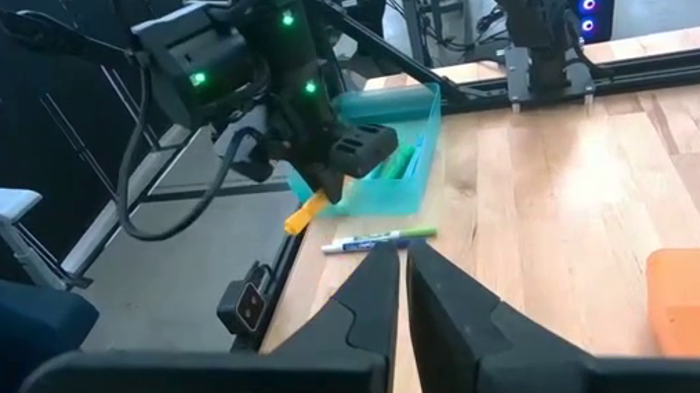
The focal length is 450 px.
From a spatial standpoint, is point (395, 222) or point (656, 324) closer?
point (656, 324)

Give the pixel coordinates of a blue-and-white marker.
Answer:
[358,246]

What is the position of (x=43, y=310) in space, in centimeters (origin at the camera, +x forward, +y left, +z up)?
(107.1, 71.9, -26.9)

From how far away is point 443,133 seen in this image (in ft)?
2.414

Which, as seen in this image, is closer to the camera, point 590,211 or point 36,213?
point 590,211

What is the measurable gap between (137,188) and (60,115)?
570mm

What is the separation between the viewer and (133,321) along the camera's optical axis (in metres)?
1.831

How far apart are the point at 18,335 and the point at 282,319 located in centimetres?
74.9

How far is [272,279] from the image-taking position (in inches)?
22.90

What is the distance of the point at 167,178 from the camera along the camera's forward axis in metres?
2.800

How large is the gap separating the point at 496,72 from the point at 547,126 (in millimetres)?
208

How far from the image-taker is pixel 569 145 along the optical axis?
2.045 ft

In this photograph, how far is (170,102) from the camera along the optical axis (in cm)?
33.9

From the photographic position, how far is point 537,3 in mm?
603

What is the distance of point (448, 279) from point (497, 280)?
432mm

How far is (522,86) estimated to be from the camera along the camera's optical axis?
0.729 m

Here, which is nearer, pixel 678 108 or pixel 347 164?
pixel 347 164

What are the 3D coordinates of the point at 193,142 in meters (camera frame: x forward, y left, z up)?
(3.094, 1.057, 0.366)
